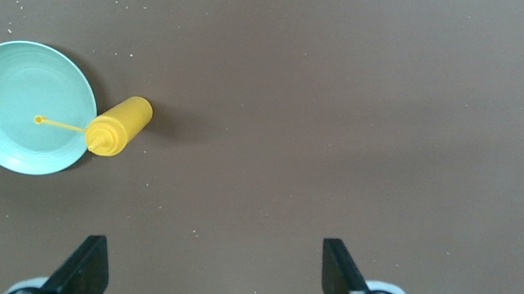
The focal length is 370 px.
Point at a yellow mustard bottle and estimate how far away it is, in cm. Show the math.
Pixel: (112, 129)
Edge pixels: (105, 112), (131, 138)
Size in the image = sqrt((131 - 105)^2 + (138 - 112)^2) = 37 px
Actual size ≈ 4.3 cm
Depth = focal length * actual size / size in the image = 370 * 4.3 / 37 = 43.0 cm
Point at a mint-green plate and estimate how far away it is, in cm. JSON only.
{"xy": [17, 82], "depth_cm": 53.8}
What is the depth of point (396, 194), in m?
0.579
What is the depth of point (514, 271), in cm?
60.7
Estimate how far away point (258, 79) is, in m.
0.542
